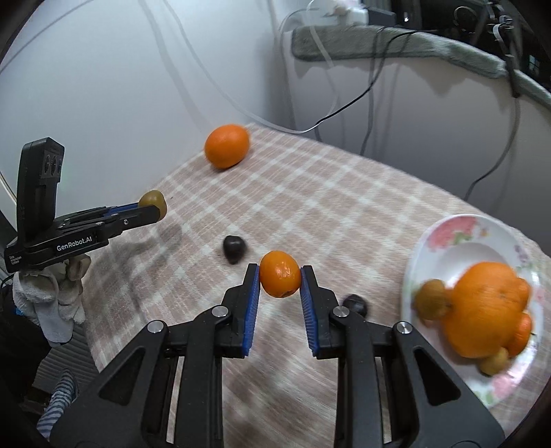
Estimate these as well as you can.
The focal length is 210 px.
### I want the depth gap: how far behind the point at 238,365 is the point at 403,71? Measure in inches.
4.8

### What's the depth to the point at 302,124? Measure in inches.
20.5

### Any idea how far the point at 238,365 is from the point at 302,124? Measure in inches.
21.2

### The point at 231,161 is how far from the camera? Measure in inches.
12.0

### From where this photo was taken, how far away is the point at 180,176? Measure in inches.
13.1

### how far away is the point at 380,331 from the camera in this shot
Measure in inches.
2.6

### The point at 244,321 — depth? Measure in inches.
2.9

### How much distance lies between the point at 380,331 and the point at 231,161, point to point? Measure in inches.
11.5

